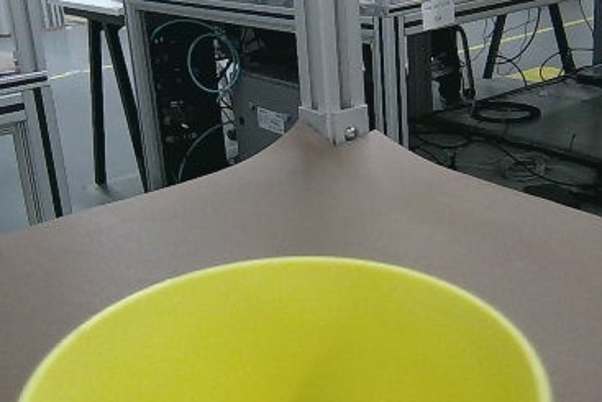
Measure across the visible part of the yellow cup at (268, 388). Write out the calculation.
True size ≈ 8.5 cm
Endpoints: (25, 388), (548, 388)
Size in pixels = 548 − 25 = 523 px
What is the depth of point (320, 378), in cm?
16.3
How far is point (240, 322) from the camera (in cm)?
15.8
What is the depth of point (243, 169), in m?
0.499
